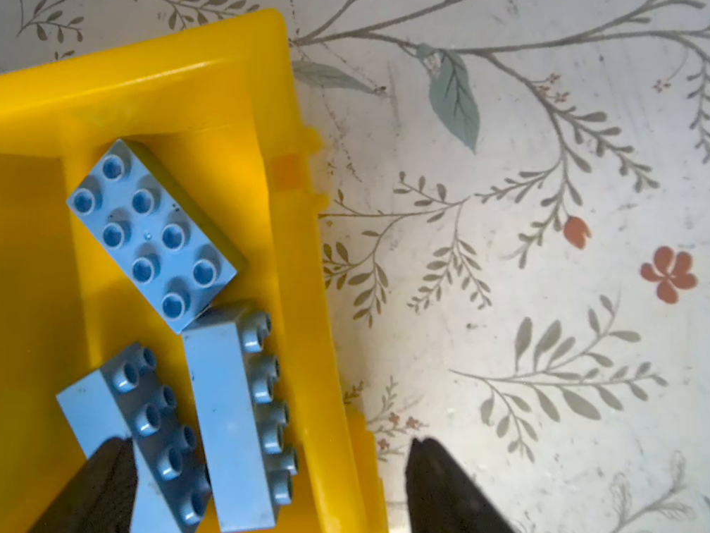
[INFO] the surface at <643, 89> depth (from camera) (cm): 17.3
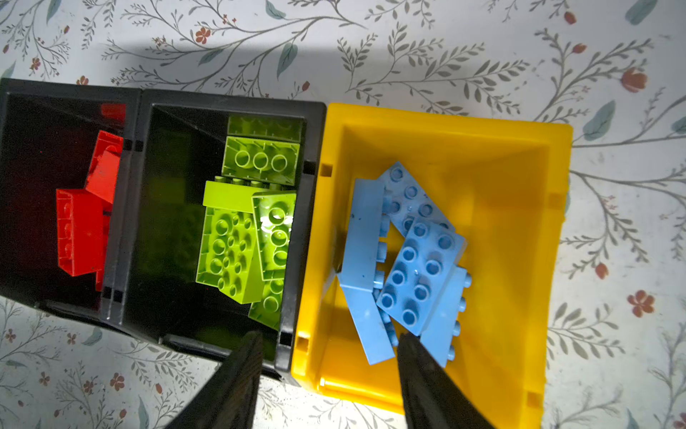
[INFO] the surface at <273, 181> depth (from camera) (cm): 19.2
